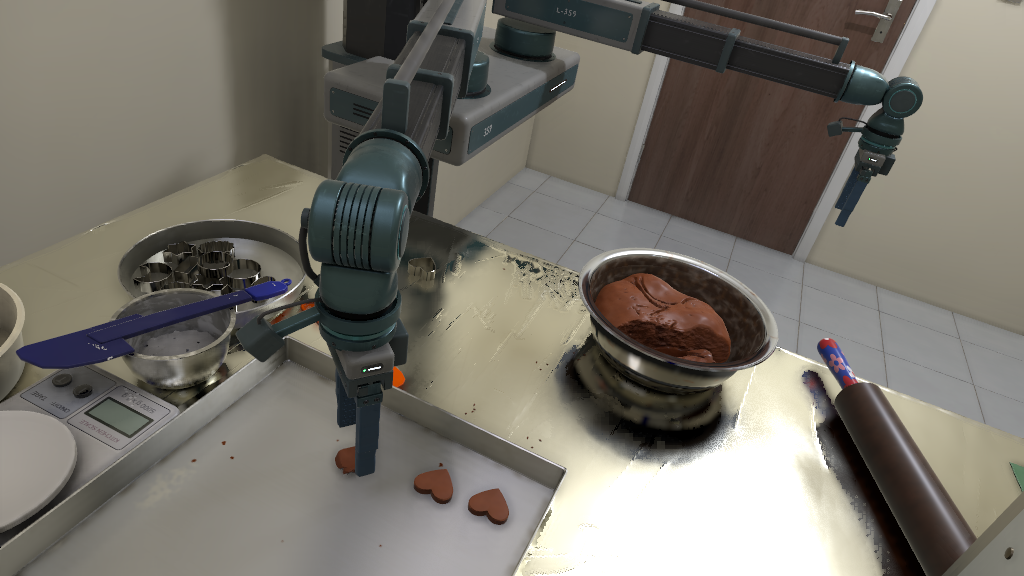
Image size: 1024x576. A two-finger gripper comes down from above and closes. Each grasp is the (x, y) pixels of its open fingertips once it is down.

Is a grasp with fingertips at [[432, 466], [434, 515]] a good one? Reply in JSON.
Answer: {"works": true}

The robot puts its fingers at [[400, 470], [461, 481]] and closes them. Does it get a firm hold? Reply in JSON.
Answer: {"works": false, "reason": "slips"}

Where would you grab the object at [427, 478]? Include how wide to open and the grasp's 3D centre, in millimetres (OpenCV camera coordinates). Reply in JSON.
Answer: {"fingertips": [[400, 485], [464, 494]], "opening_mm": 64, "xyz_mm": [-79, 201, 637]}

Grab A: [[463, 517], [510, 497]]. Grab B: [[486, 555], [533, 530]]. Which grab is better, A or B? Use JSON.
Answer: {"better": "A", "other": "misses"}

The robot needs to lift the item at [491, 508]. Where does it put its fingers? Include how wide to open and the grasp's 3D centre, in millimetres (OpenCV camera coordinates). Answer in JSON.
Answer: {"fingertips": [[458, 504], [515, 510]], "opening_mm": 56, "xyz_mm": [-24, 216, 631]}

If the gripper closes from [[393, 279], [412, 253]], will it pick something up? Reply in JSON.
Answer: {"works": false, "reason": "slips"}

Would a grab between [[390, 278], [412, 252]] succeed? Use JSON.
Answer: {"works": false, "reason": "misses"}

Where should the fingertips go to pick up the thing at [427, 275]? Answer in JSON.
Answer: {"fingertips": [[392, 273], [448, 267]]}

